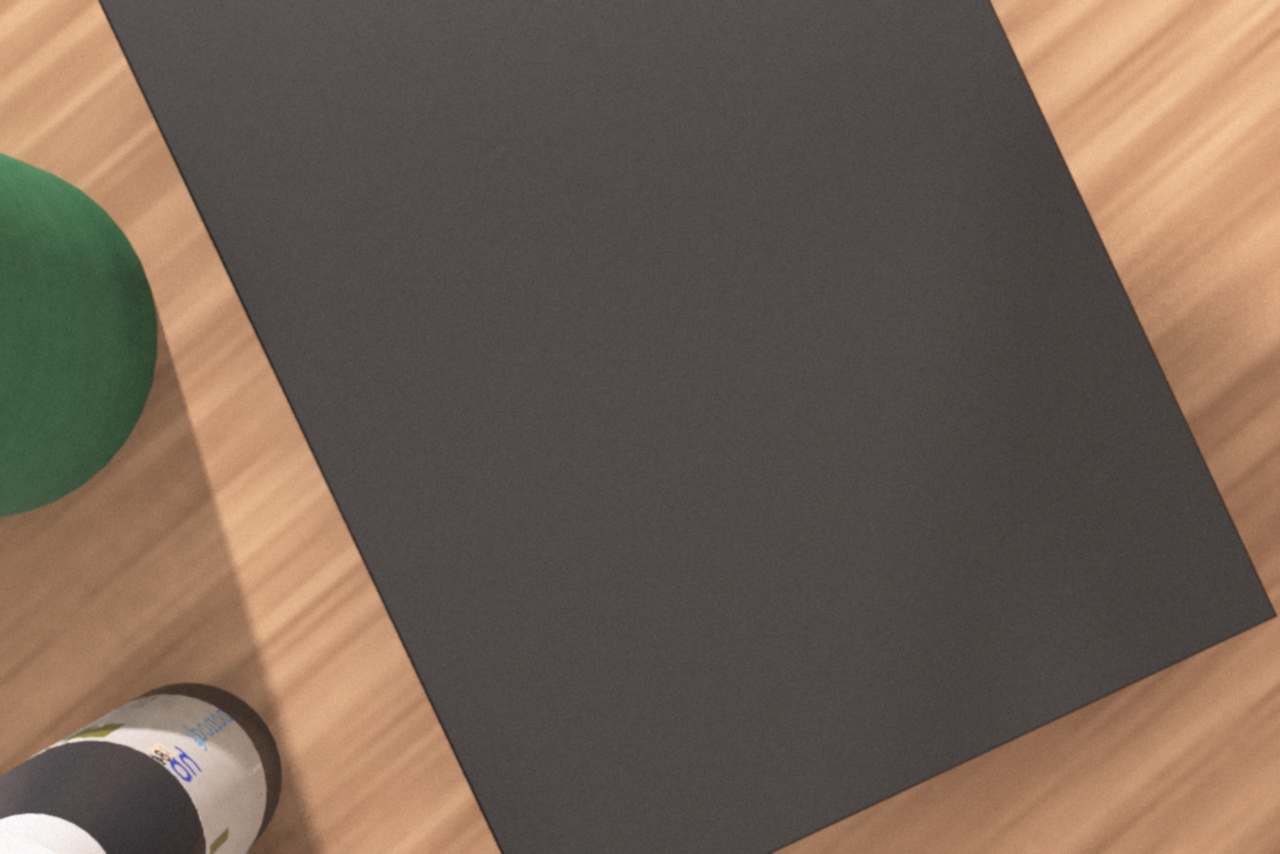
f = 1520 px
<question>What is the direct line distance between the point at (818, 346) and the point at (957, 346), in inches? Reply in plain English.</question>
<answer>The point at (818, 346) and the point at (957, 346) are 1.1 inches apart.</answer>
<question>From this vantage point, how far off is the point at (818, 346), in inches? Reply in plain English.</question>
<answer>The camera depth at the point at (818, 346) is 12.3 inches.</answer>
<question>If I'm looking through this camera, how far away is the point at (780, 821), in inches? Reply in plain English.</question>
<answer>The camera sees the point at (780, 821) at a depth of 12.3 inches.</answer>
<question>So how far away from us is the point at (818, 682) in this picture, in inches? Reply in plain English.</question>
<answer>The z-distance from the camera to the point at (818, 682) is 12.3 inches.</answer>
<question>Roughly how far is the point at (961, 310) from the point at (818, 682) in the actual scene, in inches? Reply in plain English.</question>
<answer>Between the point at (961, 310) and the point at (818, 682), the distance is 3.2 inches.</answer>
<question>how about the point at (957, 346), is it farther than 6 inches from the camera
Write 1 for yes and 0 for no.</question>
<answer>1</answer>
